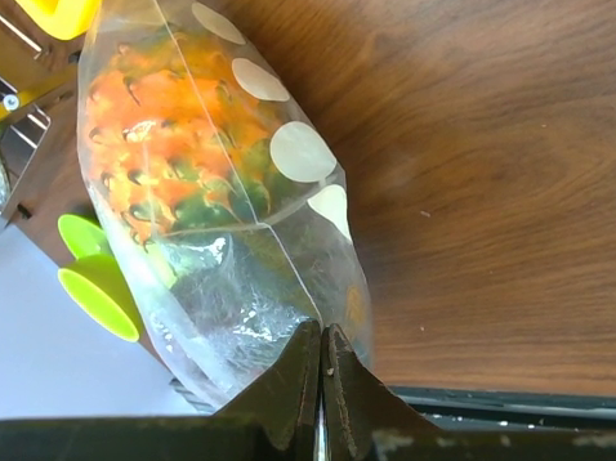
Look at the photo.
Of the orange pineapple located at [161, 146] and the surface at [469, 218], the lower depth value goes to the orange pineapple located at [161, 146].
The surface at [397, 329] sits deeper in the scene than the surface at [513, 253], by 110 mm.
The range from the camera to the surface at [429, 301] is 338 mm.
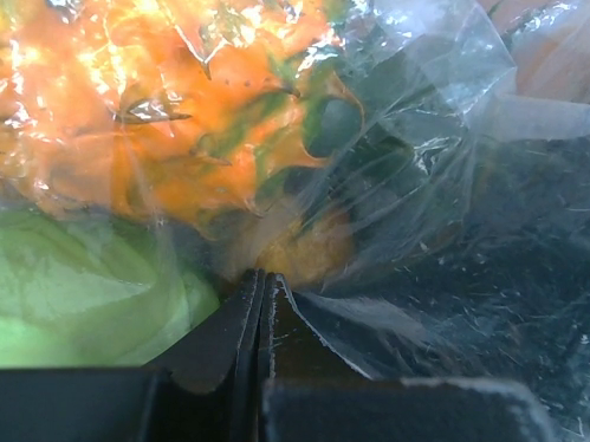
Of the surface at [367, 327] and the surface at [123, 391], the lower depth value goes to the surface at [123, 391].
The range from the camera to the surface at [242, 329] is 95 mm.
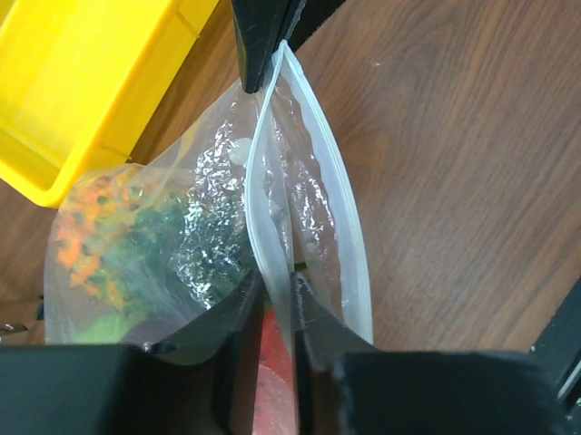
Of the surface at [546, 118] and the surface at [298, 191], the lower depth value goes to the surface at [298, 191].
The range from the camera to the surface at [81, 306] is 211 mm.
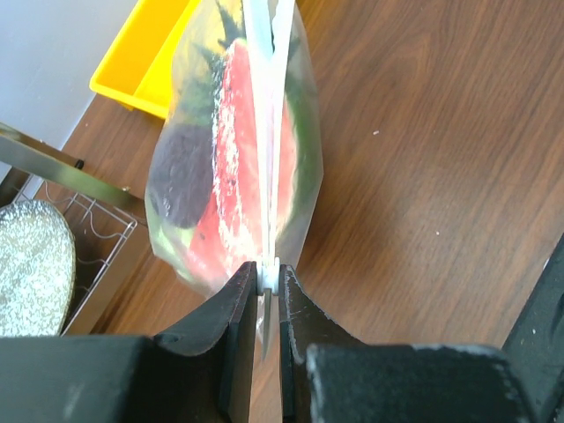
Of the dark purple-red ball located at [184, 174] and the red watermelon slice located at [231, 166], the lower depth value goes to the red watermelon slice.
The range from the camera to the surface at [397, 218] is 285 mm.
